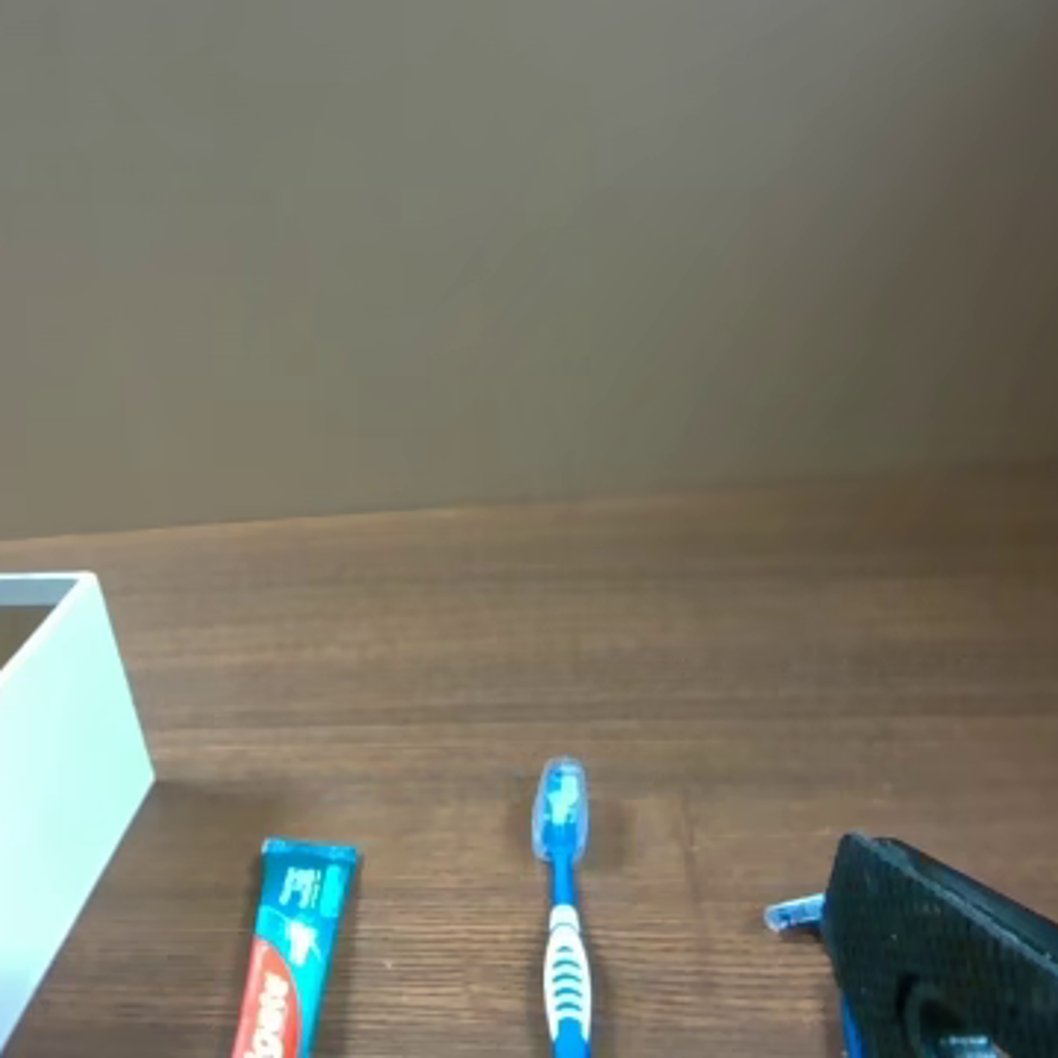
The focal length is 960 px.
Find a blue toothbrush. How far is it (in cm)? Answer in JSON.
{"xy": [562, 780], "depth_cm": 34.4}
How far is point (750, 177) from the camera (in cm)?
52.3
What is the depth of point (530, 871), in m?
0.338
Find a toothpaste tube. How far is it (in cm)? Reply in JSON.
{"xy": [307, 868], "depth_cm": 33.6}
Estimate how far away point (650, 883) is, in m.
0.326
